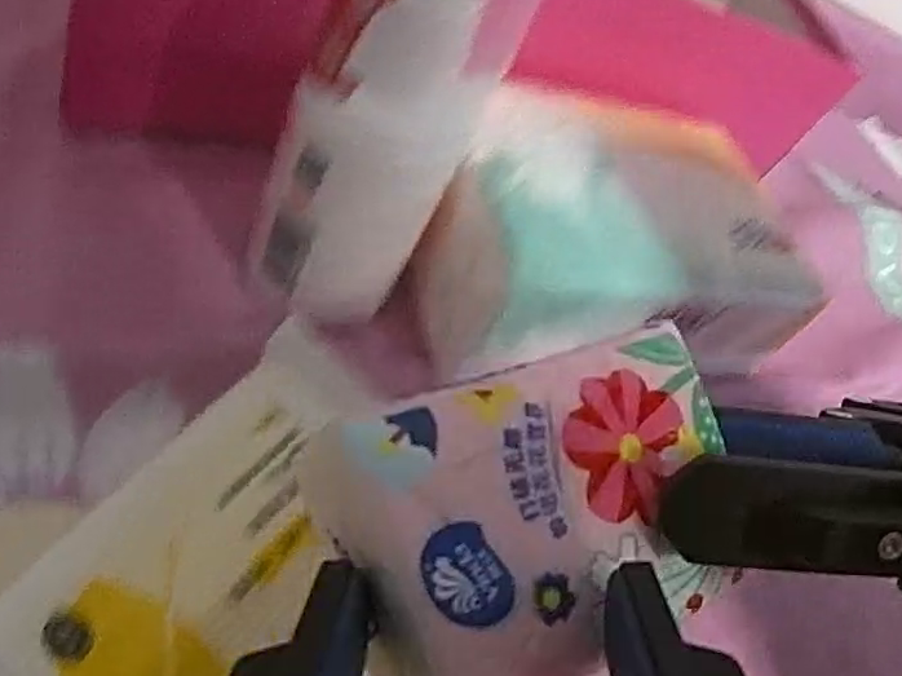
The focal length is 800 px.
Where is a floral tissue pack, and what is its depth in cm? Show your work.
Location: (504, 533)
Opposite edges: (479, 379), (593, 671)
Apparent size = √((593 - 479)² + (671 - 379)²) = 313 px
Real size ≈ 5.0 cm
Depth = focal length × real size / apparent size = 800 × 5.0 / 313 = 12.8 cm
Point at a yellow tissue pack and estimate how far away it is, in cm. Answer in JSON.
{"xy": [129, 597], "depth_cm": 14.6}
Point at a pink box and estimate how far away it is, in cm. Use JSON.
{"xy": [207, 3], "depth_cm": 18.8}
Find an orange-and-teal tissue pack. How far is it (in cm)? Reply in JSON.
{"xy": [608, 235], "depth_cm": 20.1}
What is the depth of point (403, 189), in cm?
18.1
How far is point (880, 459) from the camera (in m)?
0.160
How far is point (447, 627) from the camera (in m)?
0.112
